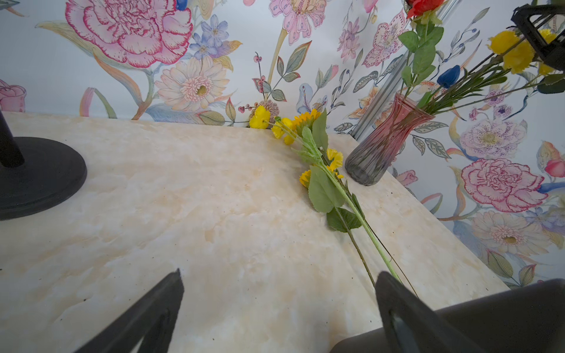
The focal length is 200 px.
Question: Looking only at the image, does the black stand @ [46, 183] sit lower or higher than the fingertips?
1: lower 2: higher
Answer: 2

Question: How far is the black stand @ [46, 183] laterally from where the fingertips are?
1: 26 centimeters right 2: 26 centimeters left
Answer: 2

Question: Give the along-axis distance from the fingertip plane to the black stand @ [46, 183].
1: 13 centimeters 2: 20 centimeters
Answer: 1

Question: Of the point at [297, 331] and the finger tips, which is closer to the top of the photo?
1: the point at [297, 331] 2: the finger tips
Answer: 2

